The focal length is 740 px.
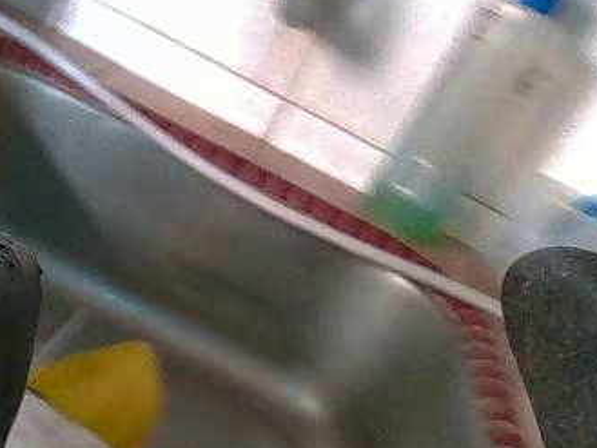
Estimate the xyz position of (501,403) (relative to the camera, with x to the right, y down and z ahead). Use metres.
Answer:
(0.107, 0.096, 0.408)

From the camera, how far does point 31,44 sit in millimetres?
493

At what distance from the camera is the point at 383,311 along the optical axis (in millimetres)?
511

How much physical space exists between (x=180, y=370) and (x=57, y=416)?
0.350 meters

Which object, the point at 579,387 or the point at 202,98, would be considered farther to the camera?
the point at 202,98

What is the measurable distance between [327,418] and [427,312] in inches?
4.17

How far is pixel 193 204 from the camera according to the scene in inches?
20.05

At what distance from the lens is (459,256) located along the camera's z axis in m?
0.567

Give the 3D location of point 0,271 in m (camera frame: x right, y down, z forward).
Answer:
(-0.035, 0.006, 0.083)

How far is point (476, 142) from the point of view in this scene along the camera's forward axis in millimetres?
517

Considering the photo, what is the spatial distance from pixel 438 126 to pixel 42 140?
277 mm

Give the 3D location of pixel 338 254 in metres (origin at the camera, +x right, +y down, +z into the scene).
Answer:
(0.026, 0.021, 0.509)

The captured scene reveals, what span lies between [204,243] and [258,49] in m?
0.159

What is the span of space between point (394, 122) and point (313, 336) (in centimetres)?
17.7

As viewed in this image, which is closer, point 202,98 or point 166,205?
point 166,205

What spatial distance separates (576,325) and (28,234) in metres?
0.494

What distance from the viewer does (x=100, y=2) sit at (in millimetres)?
557

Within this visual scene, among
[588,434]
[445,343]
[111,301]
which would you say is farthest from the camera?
[111,301]

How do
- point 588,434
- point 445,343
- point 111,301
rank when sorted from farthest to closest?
point 111,301
point 445,343
point 588,434

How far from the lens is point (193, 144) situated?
507mm

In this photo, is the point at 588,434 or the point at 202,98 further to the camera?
the point at 202,98

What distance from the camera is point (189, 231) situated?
0.518 m

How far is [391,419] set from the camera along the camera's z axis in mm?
488
